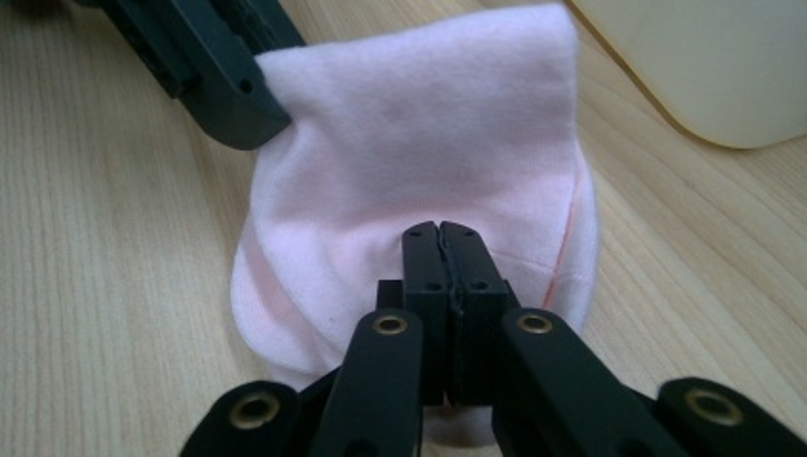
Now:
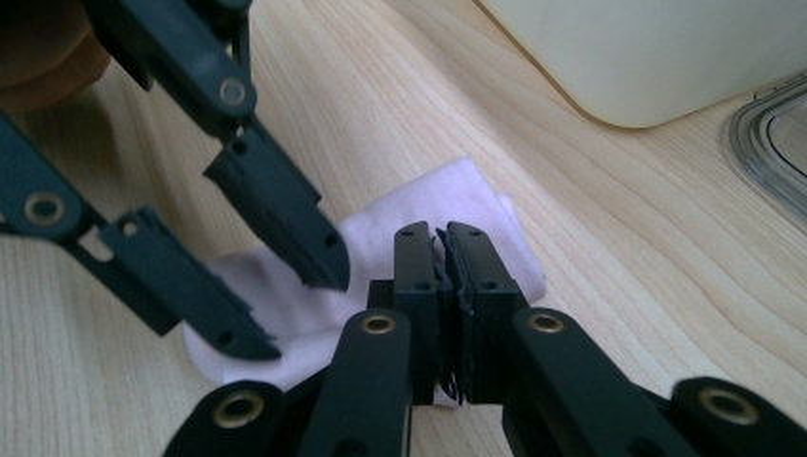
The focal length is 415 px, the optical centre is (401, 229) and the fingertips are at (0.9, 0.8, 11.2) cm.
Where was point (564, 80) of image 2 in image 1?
[657, 87]
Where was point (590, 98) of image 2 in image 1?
[684, 108]
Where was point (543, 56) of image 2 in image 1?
[635, 58]
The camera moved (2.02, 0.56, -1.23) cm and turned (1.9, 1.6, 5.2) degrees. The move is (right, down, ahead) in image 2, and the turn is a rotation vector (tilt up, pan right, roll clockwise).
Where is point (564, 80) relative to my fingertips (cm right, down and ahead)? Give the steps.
Match in image 1: (657, 87)
Lens distortion: small
With the camera's turn undone = (657, 87) rotated by (-1.9, -1.6, -5.2) degrees = (626, 83)
Disparity in x = 626 - 564 = 62 px
Pixels from centre = 626 - 401 = 225 px
Depth = (focal length × move right - pixels from centre × move ahead) / disparity = (415 × 2.02 - 225 × (-1.23)) / 62 = (838.3 - (-276.75)) / 62 = 1115.05 / 62 = 18.0 cm
Right of the camera = (x - centre x) × depth / focal length = (564 - 401) × 18.0 / 415 = 7.1 cm
Down from the camera = (y - centre y) × depth / focal length = (80 - 229) × 18.0 / 415 = -6.5 cm
From the fingertips = (right, down, depth) - fingertips = (7.1, -6.5, 18.0) - (0.9, 0.8, 11.2) = (6.2, -7.3, 6.8) cm
Between the fingers? no
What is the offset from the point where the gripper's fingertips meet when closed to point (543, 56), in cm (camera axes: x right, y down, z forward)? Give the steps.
Match in image 1: (635, 58)
Lens distortion: small
With the camera's turn undone = (635, 58) rotated by (-1.9, -1.6, -5.2) degrees = (602, 57)
Disparity in x = 602 - 543 = 59 px
Pixels from centre = 602 - 401 = 201 px
Depth = (focal length × move right - pixels from centre × move ahead) / disparity = (415 × 2.02 - 201 × (-1.23)) / 59 = (838.3 - (-247.23)) / 59 = 1085.53 / 59 = 18.4 cm
Right of the camera = (x - centre x) × depth / focal length = (543 - 401) × 18.4 / 415 = 6.3 cm
Down from the camera = (y - centre y) × depth / focal length = (56 - 229) × 18.4 / 415 = -7.7 cm
From the fingertips = (right, down, depth) - fingertips = (6.3, -7.7, 18.4) - (0.9, 0.8, 11.2) = (5.4, -8.5, 7.2) cm
Between the fingers? no
